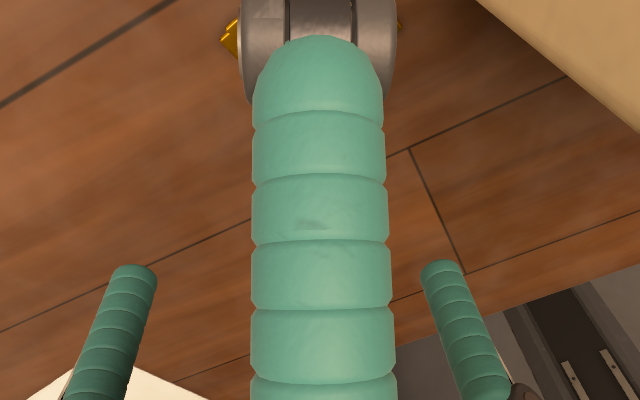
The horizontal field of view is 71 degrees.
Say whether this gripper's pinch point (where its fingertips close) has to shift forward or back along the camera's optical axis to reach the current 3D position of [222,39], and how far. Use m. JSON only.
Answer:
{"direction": "forward", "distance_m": 0.097}

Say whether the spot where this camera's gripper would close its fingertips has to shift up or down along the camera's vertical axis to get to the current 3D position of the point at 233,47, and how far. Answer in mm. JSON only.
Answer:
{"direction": "up", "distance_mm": 80}

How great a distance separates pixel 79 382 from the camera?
0.358ft

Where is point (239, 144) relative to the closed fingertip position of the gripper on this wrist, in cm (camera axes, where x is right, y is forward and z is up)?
(-4.1, 14.1, 3.5)

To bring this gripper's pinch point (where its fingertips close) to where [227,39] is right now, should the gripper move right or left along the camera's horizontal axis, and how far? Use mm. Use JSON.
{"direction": "left", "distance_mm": 39}

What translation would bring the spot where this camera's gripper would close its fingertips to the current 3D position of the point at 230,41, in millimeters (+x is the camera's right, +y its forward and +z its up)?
(-38, 98, 82)

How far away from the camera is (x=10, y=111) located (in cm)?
24.8

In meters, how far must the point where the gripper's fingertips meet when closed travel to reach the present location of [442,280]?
0.053

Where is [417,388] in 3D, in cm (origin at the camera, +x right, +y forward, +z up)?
(25.5, 117.0, -49.4)

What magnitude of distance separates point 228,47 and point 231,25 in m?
0.011

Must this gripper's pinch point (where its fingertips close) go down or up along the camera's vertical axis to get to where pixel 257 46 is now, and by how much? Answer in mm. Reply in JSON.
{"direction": "up", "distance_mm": 17}

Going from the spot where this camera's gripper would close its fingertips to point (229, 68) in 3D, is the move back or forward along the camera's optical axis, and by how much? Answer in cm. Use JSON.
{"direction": "forward", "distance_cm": 11.1}

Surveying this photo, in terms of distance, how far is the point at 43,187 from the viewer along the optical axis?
0.921 feet

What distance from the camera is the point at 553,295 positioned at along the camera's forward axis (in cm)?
76.8

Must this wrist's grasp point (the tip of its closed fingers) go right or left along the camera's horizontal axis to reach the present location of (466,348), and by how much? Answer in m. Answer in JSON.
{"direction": "right", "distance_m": 0.048}

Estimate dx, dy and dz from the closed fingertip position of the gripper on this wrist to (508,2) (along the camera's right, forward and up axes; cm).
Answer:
(6.3, 0.1, 6.0)

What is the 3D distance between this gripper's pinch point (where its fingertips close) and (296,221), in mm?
92

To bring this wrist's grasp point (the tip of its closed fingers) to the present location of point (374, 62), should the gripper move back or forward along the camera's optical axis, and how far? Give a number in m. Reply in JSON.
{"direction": "back", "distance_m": 0.085}
